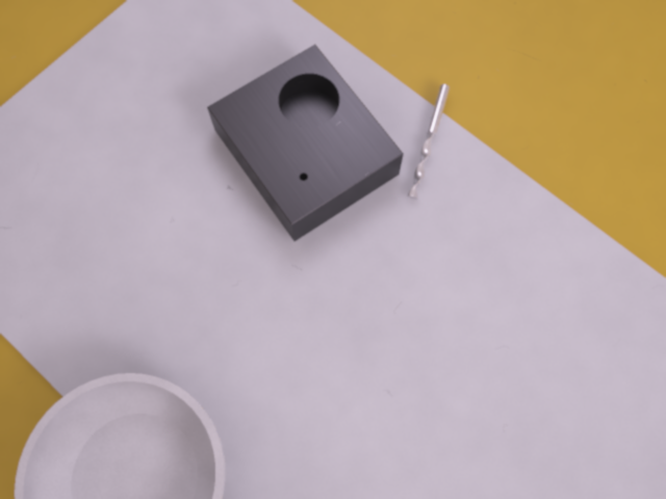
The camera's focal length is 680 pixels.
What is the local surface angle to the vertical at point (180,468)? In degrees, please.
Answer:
90
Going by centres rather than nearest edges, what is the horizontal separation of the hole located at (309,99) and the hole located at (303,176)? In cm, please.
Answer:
4.5
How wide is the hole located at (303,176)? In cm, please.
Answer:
0.4
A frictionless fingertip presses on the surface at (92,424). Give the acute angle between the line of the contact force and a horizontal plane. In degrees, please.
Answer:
50
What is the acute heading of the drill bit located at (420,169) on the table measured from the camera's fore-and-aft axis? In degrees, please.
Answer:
17
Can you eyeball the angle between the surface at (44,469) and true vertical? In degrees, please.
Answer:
28
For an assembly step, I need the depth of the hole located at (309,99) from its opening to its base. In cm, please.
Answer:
1.5
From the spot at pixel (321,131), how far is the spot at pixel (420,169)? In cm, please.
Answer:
5.9
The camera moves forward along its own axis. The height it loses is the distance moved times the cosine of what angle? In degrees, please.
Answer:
19
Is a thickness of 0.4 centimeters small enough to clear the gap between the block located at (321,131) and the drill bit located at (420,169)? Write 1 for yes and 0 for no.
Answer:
1
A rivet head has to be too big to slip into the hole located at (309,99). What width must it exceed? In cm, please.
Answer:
3.2
